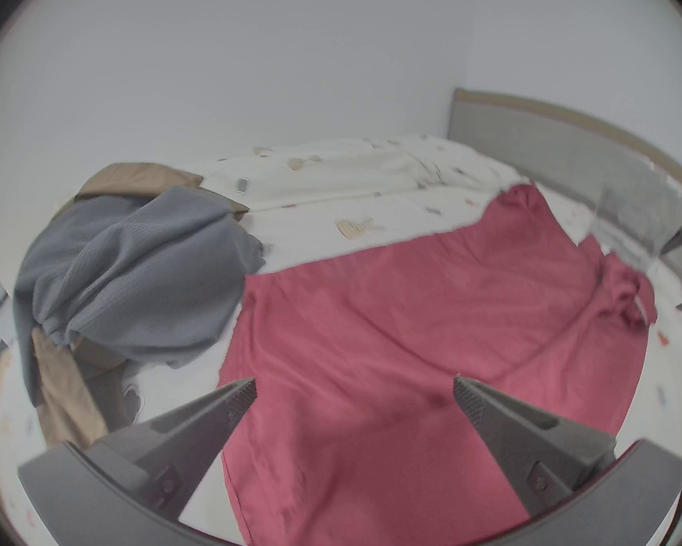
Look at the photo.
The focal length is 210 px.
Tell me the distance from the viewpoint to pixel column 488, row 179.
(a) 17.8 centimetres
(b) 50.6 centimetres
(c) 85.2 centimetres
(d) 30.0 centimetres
(b) 50.6 centimetres
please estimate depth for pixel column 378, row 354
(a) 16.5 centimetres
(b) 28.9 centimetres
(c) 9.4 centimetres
(a) 16.5 centimetres
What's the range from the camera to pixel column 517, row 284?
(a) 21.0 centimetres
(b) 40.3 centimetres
(a) 21.0 centimetres
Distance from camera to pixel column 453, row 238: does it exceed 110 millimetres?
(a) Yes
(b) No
(a) Yes
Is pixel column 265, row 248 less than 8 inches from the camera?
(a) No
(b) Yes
(a) No
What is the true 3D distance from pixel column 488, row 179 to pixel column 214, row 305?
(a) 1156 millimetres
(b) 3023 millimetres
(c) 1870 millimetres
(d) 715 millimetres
(d) 715 millimetres
